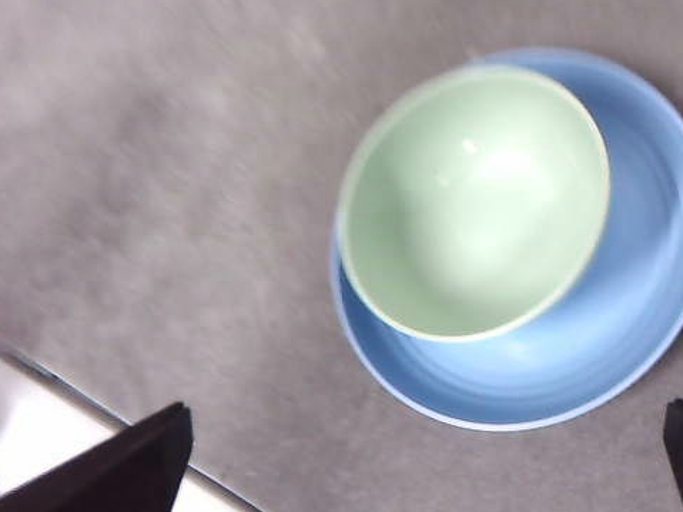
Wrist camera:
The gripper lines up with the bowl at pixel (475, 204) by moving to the right.
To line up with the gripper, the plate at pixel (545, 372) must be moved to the left in this image.
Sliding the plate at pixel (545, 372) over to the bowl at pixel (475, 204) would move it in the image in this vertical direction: up.
